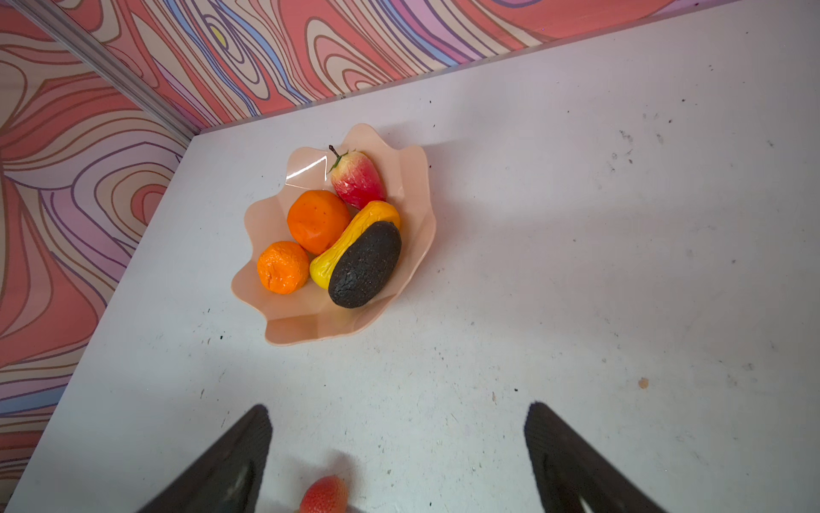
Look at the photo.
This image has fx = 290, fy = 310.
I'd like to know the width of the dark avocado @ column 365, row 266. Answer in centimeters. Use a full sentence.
The span of the dark avocado @ column 365, row 266 from edge to edge is 5.0 cm.
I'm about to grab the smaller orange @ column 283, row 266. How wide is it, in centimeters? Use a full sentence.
The smaller orange @ column 283, row 266 is approximately 5.7 cm in width.
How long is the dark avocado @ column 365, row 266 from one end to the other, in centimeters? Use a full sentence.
The length of the dark avocado @ column 365, row 266 is about 9.3 cm.
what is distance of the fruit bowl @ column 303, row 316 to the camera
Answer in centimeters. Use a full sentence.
Looking through the camera, the fruit bowl @ column 303, row 316 is about 32.1 cm away.
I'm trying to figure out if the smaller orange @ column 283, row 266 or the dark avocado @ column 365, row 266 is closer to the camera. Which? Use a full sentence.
In the depth comparison of the smaller orange @ column 283, row 266 and the dark avocado @ column 365, row 266, the closer one is the dark avocado.
